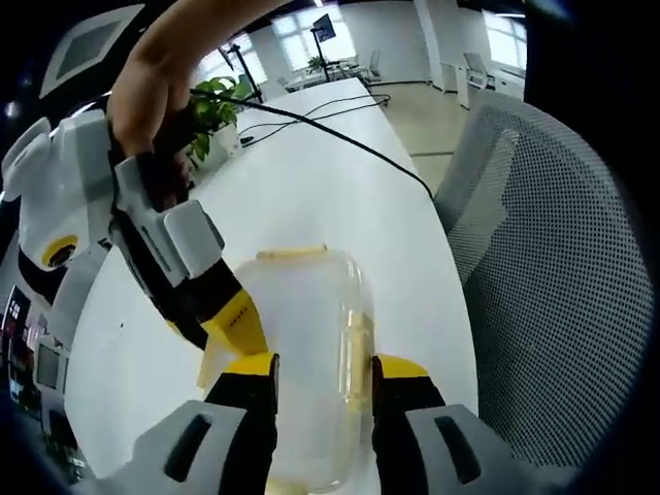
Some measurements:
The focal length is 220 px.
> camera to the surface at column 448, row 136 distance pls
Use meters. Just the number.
1.883
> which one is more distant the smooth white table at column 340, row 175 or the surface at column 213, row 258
smooth white table at column 340, row 175
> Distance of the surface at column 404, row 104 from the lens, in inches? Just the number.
108.7
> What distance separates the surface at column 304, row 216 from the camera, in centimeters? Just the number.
31.4
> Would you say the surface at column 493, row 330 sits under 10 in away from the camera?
Yes.
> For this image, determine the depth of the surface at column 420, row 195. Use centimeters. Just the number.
28.0
